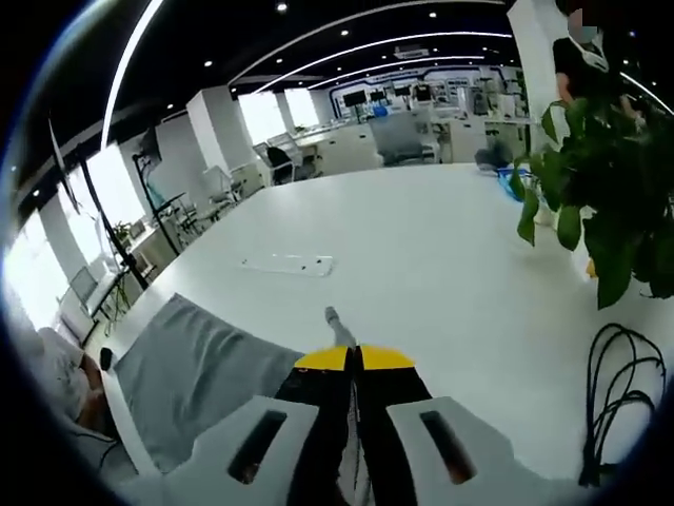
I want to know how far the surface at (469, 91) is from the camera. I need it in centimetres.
212.7
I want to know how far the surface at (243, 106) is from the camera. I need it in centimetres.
440.1
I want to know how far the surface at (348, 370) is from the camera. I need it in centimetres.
8.9
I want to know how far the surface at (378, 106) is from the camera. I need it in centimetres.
278.5
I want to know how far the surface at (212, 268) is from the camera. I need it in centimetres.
56.3
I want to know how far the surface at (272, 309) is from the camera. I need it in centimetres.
37.1
